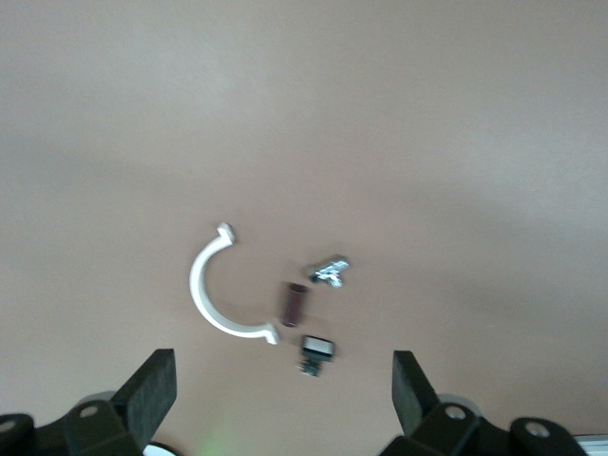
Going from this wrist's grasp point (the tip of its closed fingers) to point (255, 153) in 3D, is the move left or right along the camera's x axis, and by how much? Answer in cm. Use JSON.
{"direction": "left", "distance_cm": 6.3}

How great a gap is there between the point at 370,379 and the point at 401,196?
0.999 feet

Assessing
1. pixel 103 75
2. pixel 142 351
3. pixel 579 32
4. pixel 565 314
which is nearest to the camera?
pixel 579 32

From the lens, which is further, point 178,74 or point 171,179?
point 171,179

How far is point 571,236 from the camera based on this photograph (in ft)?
1.705

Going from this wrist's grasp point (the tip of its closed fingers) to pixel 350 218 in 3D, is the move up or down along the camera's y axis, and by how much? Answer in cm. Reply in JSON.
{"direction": "up", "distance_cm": 8.3}

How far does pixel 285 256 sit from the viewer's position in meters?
0.558

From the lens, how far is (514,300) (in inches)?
21.64

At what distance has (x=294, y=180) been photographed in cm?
52.8

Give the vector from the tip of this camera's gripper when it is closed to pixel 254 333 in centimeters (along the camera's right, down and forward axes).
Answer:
(-7.2, 9.6, 40.6)

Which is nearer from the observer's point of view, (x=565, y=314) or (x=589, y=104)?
(x=589, y=104)

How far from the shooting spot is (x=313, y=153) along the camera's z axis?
516mm

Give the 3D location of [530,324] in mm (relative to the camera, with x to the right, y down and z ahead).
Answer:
(341, 141, 558)

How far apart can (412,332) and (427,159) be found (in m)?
0.266

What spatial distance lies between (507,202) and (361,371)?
342 millimetres

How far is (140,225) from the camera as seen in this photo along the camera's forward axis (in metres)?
0.563

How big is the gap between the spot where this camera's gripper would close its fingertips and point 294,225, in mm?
388

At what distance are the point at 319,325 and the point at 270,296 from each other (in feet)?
0.297

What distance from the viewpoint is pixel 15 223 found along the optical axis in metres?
0.577

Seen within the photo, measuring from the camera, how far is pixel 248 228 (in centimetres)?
55.1

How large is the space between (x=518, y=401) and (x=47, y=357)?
2.622 feet

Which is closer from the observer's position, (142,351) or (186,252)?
(186,252)

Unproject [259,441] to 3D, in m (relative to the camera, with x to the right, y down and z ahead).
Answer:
(-0.084, 0.371, 0.649)

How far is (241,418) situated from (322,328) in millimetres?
228

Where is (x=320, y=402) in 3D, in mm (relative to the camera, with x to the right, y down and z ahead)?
(23, 287, 619)

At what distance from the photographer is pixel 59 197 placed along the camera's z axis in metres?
0.561

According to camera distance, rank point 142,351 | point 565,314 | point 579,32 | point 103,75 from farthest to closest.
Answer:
point 142,351, point 565,314, point 103,75, point 579,32
